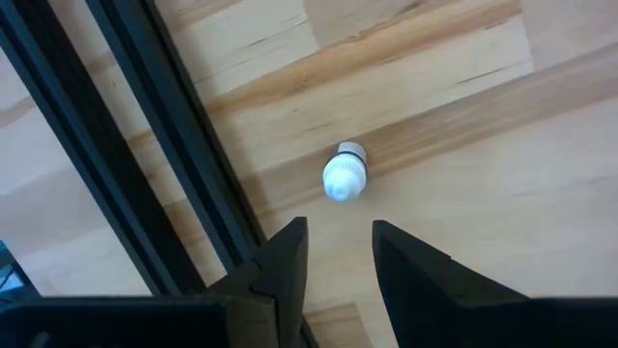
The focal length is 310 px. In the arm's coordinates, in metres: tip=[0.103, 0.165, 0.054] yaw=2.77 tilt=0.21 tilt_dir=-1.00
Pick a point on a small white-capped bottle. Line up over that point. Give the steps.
Small white-capped bottle: at (345, 176)
Spot straight below the gripper: (349, 189)
Gap right in the picture ~ 0.000 m
Gap up in the picture ~ 0.016 m
Picture right, in the arm's axes = (cos(yaw), sin(yaw)) = (cos(2.77), sin(2.77)) = (-0.932, 0.363)
Picture up, in the arm's axes = (-sin(yaw), cos(yaw)) = (-0.363, -0.932)
Move = gap right * picture right + gap up * picture up = 0.000 * (-0.932, 0.363) + 0.016 * (-0.363, -0.932) = (-0.006, -0.015) m
Target = tip + move = (0.103, 0.165) + (-0.006, -0.015) = (0.097, 0.150) m
Distance to move = sqrt((-0.006)**2 + (-0.015)**2) = 0.016 m
Lined up before the move (within 0.02 m)? 0.016 < 0.02, so yes
